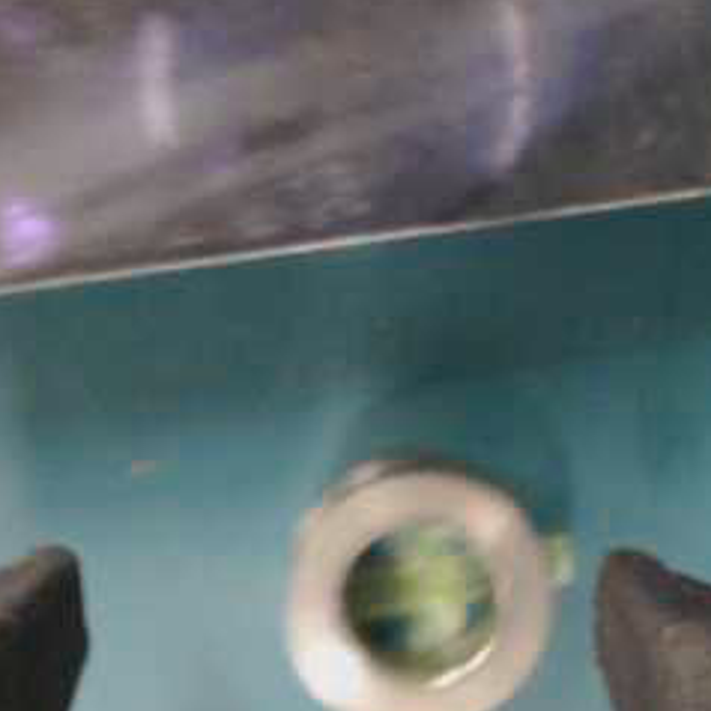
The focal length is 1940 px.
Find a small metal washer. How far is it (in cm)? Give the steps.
Location: (386, 500)
Opposite edges: (291, 588), (550, 612)
Apparent size = sqrt((550 - 291)^2 + (612 - 588)^2) = 260 px
Actual size ≈ 2.5 cm
Distance from the camera = focal length * actual size / apparent size = 1940 * 2.5 / 260 = 18.7 cm
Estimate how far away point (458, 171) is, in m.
0.158
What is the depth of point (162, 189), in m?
0.158
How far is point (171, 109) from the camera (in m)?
0.156
